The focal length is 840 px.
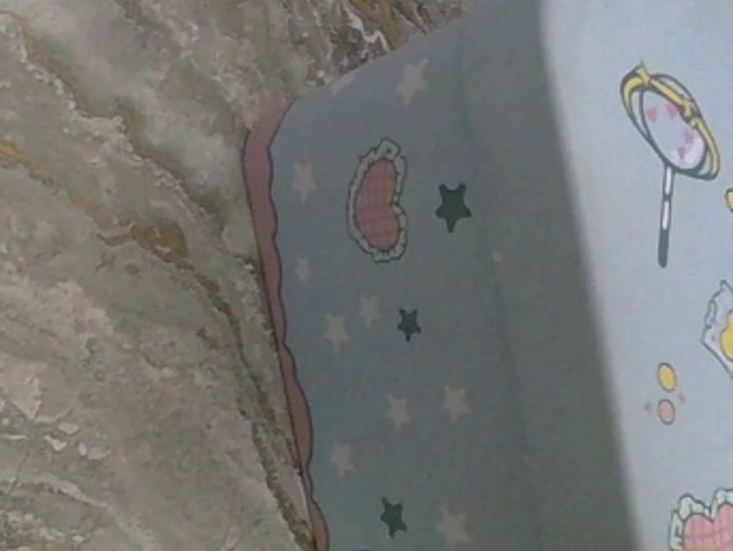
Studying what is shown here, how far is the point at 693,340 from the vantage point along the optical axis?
0.108 meters

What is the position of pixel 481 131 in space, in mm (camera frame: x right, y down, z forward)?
(15, -18, 106)

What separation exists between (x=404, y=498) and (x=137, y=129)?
0.253ft

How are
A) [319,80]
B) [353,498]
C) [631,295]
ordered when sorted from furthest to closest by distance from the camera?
[319,80] > [353,498] > [631,295]

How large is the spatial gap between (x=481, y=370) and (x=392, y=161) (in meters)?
0.033

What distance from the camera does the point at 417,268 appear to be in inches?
4.76

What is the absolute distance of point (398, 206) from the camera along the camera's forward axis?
122 mm

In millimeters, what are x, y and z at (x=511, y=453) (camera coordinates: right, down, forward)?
(19, 24, 111)

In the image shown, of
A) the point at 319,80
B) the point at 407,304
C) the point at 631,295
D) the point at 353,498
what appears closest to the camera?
the point at 631,295

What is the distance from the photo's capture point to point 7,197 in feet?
0.427

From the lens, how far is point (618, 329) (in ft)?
0.324

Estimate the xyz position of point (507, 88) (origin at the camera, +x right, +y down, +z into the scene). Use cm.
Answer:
(1.7, -2.3, 10.2)

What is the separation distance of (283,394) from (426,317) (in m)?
0.046

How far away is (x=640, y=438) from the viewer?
0.326 feet

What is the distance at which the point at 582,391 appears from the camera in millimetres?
100

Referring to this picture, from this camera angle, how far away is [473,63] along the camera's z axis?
0.347 ft

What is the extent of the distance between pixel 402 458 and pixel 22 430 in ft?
0.193

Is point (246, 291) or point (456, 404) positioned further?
point (246, 291)

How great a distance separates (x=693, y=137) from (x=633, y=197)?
0.056ft

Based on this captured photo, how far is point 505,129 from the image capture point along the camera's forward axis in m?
0.103

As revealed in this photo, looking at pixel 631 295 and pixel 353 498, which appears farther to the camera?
pixel 353 498

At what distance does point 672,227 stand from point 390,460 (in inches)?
2.23

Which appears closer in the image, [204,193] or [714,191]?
[714,191]
